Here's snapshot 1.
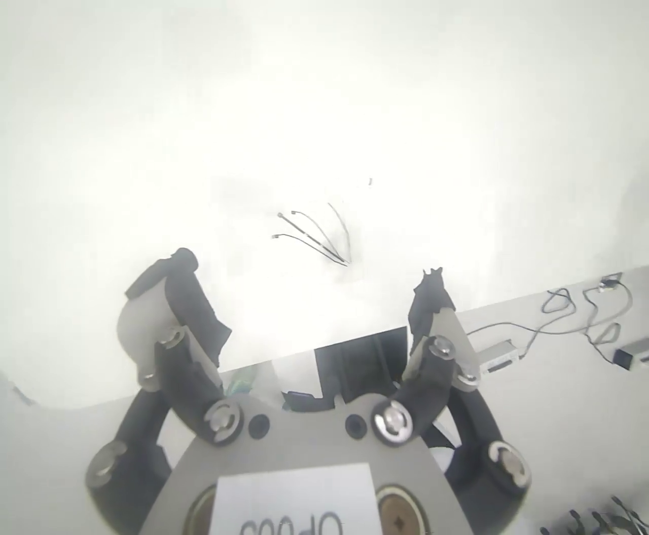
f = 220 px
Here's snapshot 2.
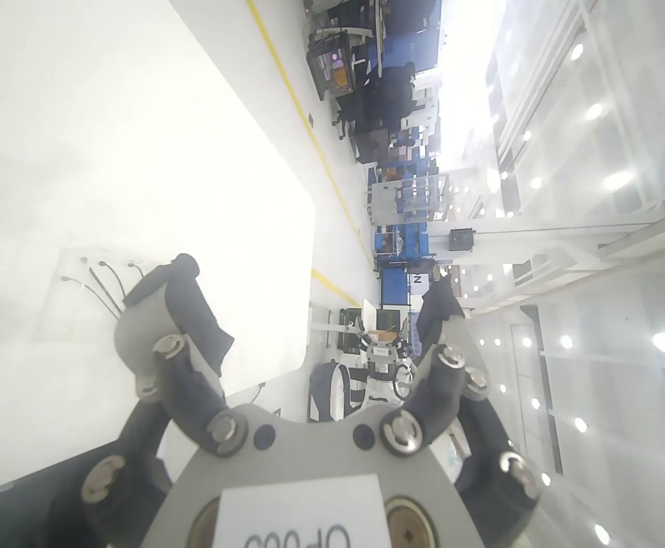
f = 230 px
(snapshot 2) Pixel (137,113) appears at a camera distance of 29.9 cm.
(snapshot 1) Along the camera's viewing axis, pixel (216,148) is 22.5 cm out.
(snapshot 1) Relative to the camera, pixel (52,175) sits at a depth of 21.4 cm.
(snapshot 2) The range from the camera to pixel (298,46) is 206.5 cm.
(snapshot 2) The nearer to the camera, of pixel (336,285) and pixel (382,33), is pixel (382,33).
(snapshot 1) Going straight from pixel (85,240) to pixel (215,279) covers 13.4 cm.
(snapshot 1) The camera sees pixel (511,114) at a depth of 25.1 cm.
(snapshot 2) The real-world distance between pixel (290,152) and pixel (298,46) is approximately 96.5 cm.
